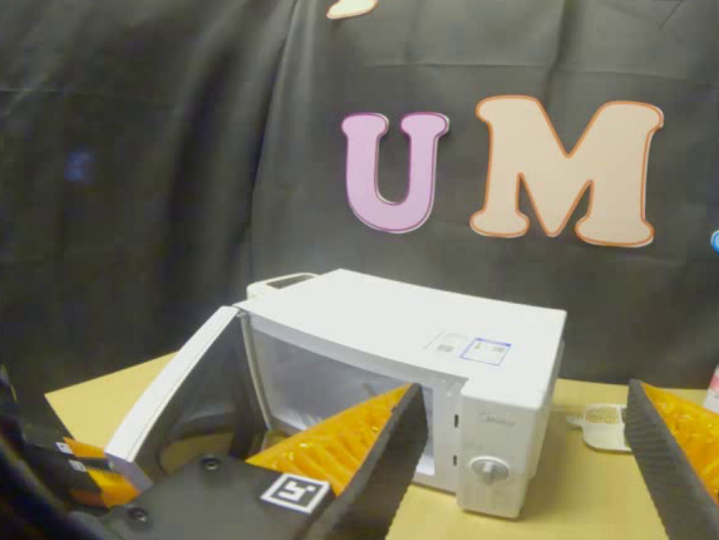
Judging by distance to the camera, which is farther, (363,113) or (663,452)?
(363,113)

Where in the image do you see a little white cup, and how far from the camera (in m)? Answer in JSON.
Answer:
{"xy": [605, 426], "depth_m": 0.580}

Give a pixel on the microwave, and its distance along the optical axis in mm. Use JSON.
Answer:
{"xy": [426, 351], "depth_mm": 461}

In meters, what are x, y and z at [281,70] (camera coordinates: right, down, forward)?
(-0.275, -0.603, 1.010)

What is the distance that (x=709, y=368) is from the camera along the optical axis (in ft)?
1.966

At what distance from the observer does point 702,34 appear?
0.417 metres

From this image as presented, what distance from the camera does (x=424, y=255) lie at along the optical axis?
896 mm

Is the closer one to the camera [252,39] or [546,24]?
[546,24]

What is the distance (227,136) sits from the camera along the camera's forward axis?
3.307ft

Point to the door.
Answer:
[175,399]

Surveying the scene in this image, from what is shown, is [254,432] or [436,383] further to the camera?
[254,432]

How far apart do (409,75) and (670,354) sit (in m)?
0.920

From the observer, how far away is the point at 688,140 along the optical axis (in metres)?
0.508

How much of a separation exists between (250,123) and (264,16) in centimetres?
36.3

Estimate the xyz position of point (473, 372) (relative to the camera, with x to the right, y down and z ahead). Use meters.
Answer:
(0.115, 0.127, 0.411)

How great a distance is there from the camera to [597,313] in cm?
71.1

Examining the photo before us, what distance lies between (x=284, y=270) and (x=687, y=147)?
1065 millimetres

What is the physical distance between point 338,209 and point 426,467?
2.310 ft

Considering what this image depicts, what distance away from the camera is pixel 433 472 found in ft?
1.634

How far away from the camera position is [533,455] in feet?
1.310
